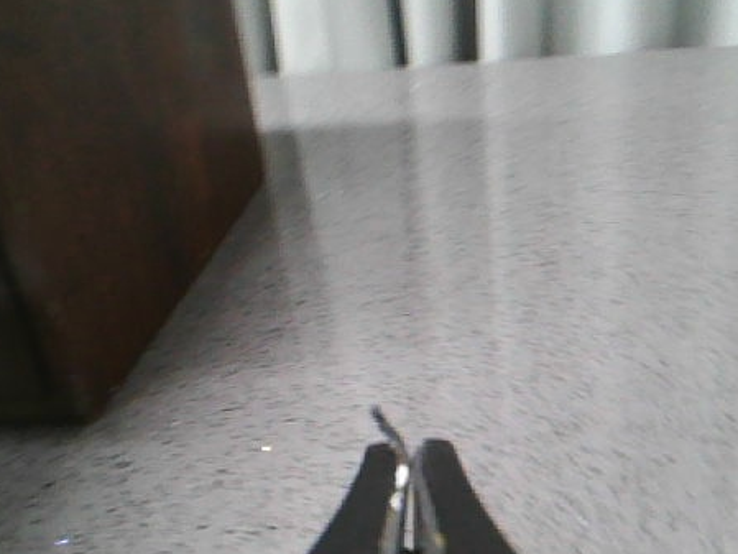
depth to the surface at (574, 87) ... 25.0 inches
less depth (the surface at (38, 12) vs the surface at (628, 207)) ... the surface at (38, 12)
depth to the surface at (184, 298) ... 16.1 inches
